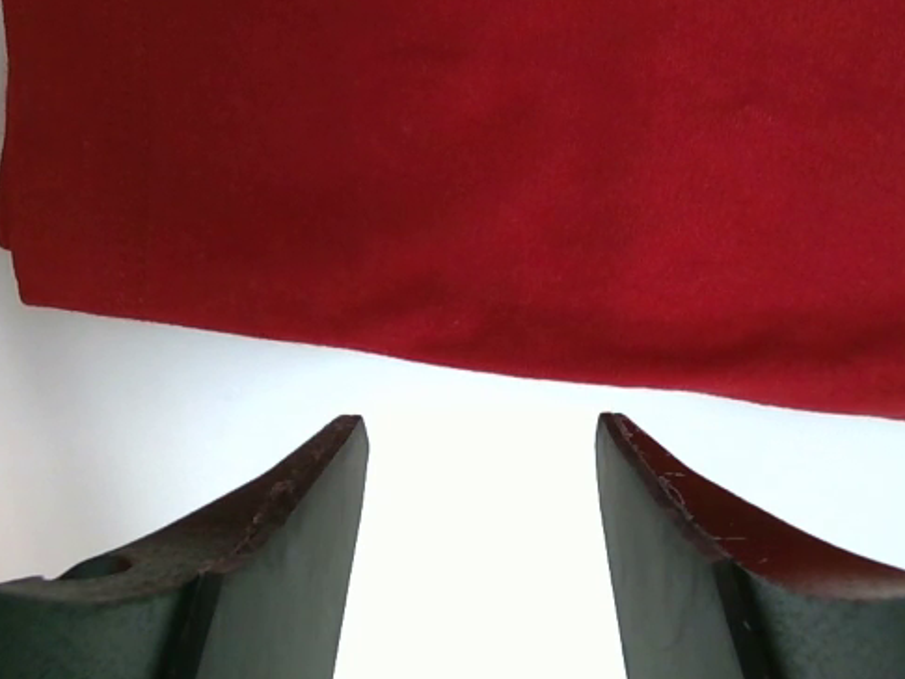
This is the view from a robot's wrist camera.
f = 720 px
How far off is the red cloth at [723, 144] from the hand's fingertips?
=> ~82 millimetres
